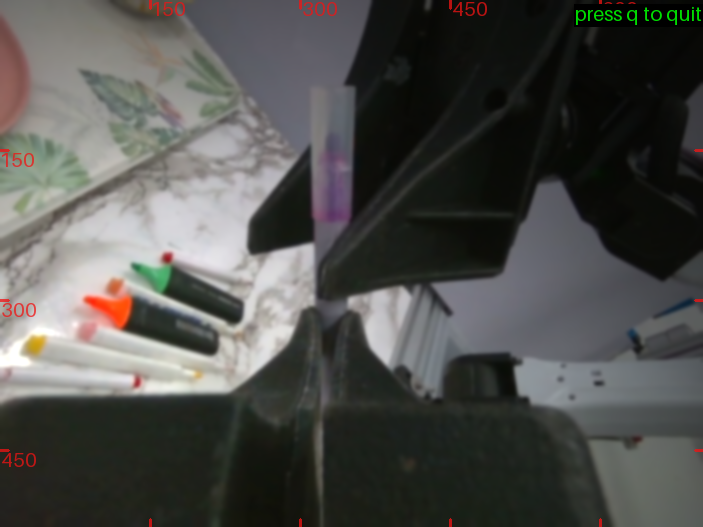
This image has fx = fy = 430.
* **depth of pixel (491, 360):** 15.7 in
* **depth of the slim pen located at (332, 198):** 4.9 in
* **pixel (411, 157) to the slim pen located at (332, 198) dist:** 1.2 in
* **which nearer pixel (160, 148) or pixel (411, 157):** Pixel (411, 157)
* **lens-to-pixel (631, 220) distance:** 8.3 in
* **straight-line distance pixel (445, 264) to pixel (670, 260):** 6.2 in
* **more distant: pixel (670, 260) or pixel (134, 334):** Pixel (134, 334)
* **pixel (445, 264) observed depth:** 6.3 in
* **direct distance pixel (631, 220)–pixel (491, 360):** 8.5 in
